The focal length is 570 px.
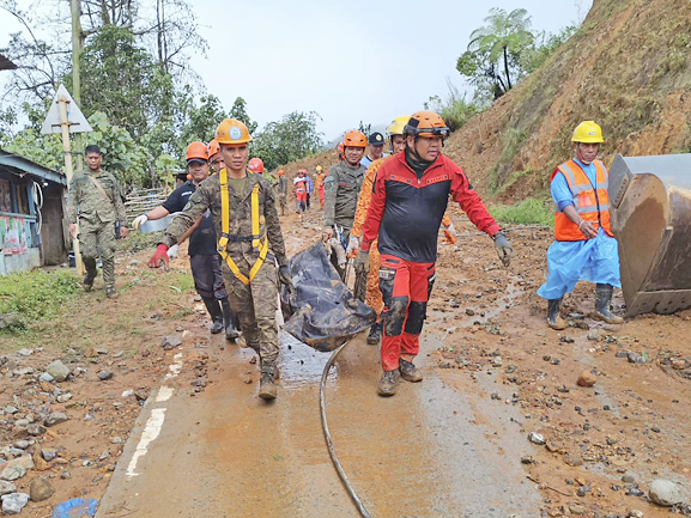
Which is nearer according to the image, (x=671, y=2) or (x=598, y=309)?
(x=598, y=309)

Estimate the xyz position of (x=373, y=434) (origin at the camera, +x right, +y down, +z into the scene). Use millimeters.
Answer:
(183, 1171, 3770)

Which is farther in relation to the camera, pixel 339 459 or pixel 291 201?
pixel 291 201

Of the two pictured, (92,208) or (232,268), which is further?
(92,208)

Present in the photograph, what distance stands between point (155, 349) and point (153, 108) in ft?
71.0

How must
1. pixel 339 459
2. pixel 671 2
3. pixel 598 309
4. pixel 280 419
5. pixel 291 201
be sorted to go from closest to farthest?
pixel 339 459
pixel 280 419
pixel 598 309
pixel 671 2
pixel 291 201

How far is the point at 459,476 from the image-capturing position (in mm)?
3237

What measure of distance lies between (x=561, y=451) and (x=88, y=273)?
7445mm

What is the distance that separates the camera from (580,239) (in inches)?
221

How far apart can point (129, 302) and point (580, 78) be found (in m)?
12.6

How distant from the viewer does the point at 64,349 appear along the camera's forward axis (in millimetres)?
6069

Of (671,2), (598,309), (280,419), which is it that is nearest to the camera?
(280,419)

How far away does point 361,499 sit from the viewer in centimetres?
305

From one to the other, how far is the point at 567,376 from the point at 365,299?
6.40ft

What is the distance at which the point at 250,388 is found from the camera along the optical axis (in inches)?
187

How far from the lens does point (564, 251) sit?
5.70 metres

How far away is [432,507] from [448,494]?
149 mm

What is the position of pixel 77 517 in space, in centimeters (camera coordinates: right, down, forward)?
(-149, 144, 314)

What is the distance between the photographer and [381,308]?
546 centimetres

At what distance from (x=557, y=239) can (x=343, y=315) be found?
99.2 inches

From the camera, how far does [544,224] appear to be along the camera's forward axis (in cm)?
1155

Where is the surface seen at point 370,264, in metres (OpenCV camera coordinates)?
(0.24, 0.06, 5.42)

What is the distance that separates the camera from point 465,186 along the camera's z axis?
14.7ft
